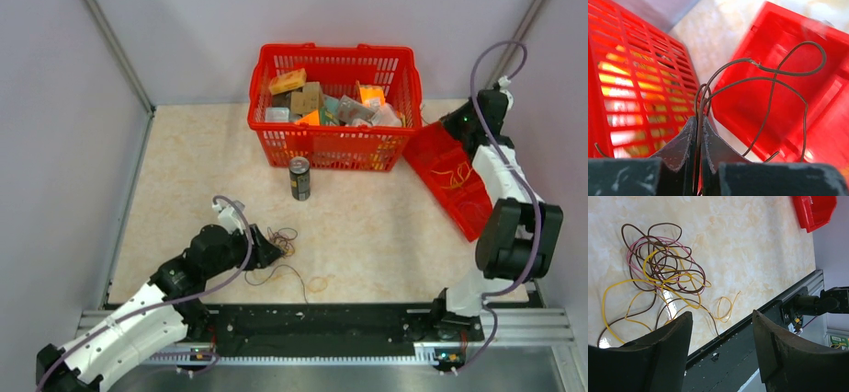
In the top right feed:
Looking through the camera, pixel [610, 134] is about 6.6in away.
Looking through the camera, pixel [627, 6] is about 14.3in away.
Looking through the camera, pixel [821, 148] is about 9.3in away.
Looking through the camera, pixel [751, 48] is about 10.5in away.
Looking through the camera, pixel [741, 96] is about 12.6in away.
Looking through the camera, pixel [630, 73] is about 9.1in away.
